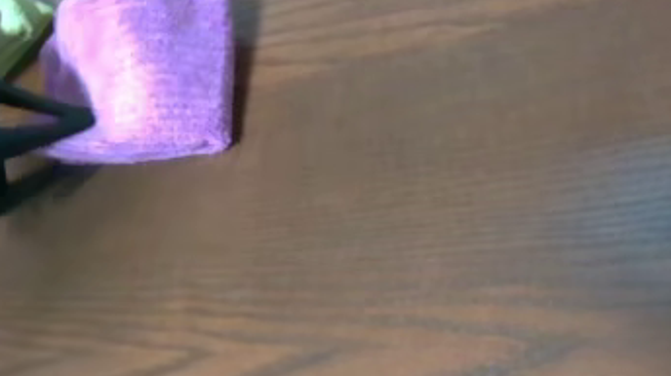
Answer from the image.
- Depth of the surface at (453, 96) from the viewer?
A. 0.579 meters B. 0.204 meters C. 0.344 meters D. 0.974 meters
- C.
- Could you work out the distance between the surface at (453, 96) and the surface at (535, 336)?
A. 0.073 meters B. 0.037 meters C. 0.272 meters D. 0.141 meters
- D.
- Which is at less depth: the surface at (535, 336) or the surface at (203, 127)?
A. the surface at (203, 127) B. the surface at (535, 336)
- B.
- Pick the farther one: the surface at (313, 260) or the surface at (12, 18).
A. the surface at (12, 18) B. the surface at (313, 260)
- A.
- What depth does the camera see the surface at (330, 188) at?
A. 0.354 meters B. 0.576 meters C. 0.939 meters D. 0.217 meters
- A.
